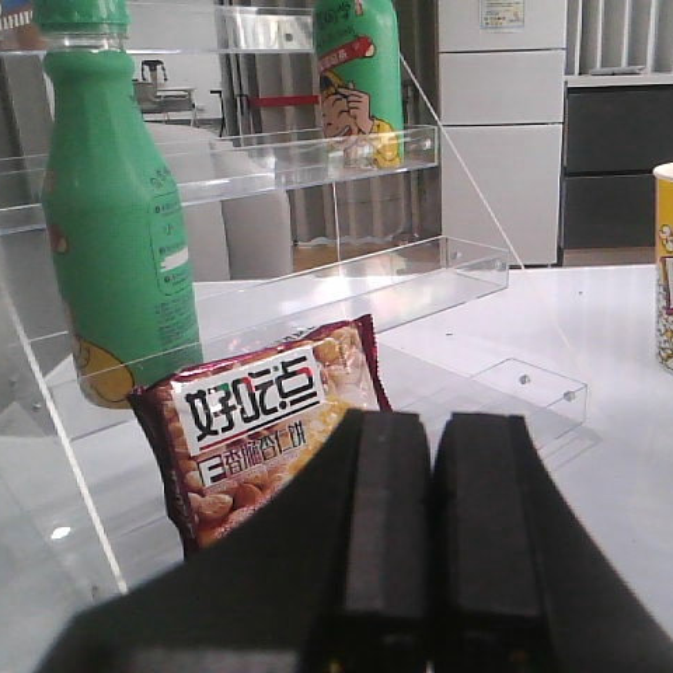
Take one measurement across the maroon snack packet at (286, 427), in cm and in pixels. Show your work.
True size ≈ 13.0 cm
Edges: (162, 469), (385, 394)
Size in pixels = √((385 − 162)² + (469 − 394)²) = 235 px
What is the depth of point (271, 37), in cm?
53.8
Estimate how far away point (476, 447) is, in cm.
10.1
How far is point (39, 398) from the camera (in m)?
0.324
